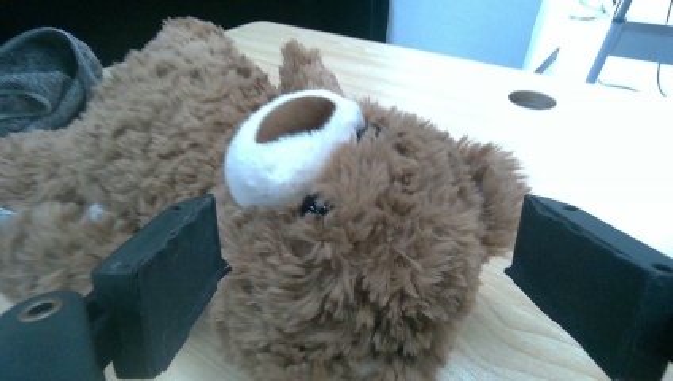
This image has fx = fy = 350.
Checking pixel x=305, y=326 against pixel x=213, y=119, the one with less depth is pixel x=305, y=326.
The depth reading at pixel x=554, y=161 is 29.8 cm.
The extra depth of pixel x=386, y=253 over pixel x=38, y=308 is 6.1 cm.
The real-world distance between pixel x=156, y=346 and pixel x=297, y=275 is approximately 5.8 cm.
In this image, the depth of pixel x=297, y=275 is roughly 11.7 cm.
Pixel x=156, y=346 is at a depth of 6.2 cm.
